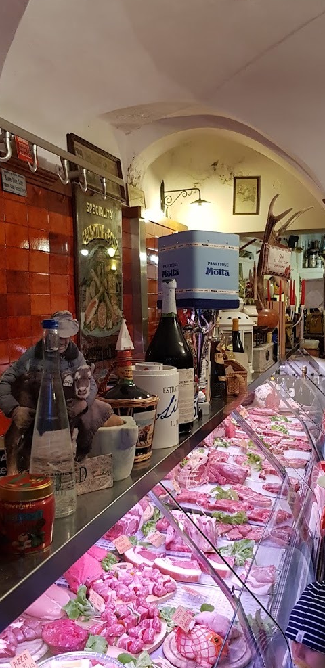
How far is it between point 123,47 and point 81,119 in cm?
88

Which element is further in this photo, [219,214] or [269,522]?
[219,214]

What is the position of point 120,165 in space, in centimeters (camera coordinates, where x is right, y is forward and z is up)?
(-46, 597, 183)

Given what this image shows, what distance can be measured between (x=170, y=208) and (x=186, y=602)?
6.40 m

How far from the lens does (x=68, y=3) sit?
3649 mm

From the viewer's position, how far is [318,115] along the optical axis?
553 cm

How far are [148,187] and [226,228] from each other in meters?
1.31

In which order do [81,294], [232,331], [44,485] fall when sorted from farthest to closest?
[81,294]
[232,331]
[44,485]

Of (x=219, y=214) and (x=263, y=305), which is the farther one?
(x=219, y=214)

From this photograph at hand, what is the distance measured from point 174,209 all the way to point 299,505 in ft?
18.2

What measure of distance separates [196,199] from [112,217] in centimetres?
240

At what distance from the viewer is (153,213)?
22.9ft

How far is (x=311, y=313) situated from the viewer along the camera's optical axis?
44.0 ft

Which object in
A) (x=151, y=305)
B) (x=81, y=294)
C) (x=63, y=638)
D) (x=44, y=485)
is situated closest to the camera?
(x=44, y=485)

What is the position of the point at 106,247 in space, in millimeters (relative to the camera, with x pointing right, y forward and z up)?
(-558, 5489, 866)

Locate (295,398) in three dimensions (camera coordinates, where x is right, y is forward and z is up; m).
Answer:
(1.25, 5.04, -0.61)

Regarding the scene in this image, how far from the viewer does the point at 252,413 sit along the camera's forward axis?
3.71 metres

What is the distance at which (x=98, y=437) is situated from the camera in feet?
4.57

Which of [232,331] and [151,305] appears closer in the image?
[232,331]

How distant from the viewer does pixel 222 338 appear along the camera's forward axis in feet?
11.7

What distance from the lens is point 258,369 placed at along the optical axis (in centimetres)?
395

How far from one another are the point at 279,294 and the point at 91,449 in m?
5.77

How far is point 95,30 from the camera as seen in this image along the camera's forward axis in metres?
4.01
